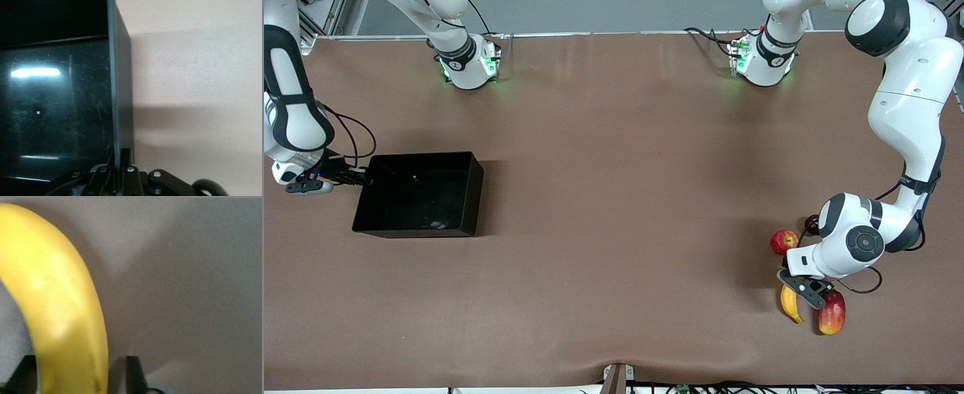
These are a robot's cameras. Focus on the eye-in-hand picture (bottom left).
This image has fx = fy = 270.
Q1. Q: in the end effector's frame, how should the end effector translate to align with the banana at (54, 315)?
a. left by 9 millimetres, up by 48 millimetres
b. left by 9 millimetres, down by 48 millimetres
A1. a.

